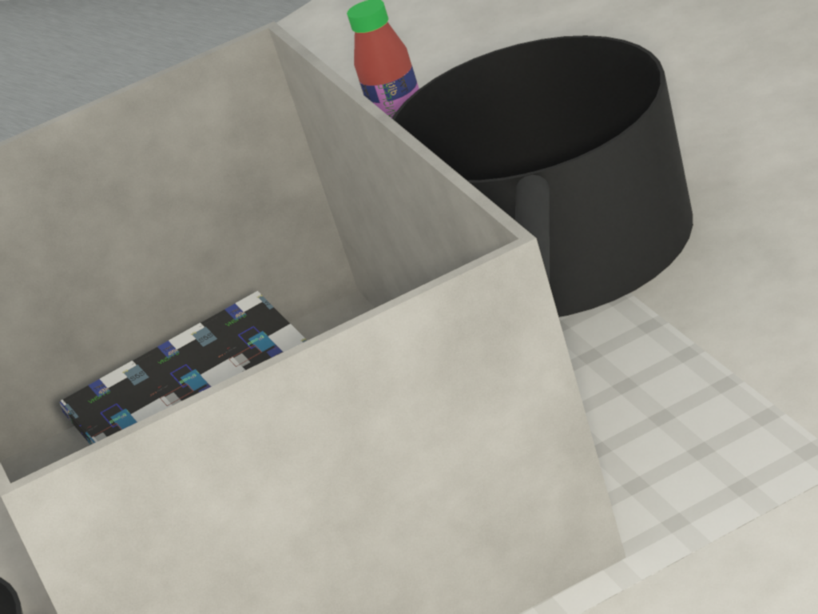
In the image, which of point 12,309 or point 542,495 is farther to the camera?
point 12,309

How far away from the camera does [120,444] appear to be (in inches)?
39.33

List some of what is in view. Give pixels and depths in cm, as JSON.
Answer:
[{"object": "pot", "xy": [557, 120], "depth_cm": 152.0}]

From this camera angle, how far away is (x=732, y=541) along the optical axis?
115.0cm

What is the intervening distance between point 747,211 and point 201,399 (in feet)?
1.84

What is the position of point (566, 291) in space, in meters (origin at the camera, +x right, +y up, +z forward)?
(0.107, 0.011, 1.376)

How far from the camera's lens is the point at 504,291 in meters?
1.05

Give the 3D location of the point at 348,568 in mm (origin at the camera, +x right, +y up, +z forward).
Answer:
(-32, -140, 1086)

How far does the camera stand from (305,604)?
1.08 meters

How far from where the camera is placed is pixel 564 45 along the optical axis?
1.48 metres

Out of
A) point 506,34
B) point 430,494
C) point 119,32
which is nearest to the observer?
point 430,494

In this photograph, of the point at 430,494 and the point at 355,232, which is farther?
the point at 355,232

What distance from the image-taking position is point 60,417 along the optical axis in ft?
4.69

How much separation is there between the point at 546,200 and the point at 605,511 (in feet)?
0.78

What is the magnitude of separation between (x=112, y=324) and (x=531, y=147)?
0.35 meters

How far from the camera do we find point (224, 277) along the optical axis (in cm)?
143.7

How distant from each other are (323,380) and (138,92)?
39.4cm

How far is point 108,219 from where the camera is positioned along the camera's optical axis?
4.536 ft
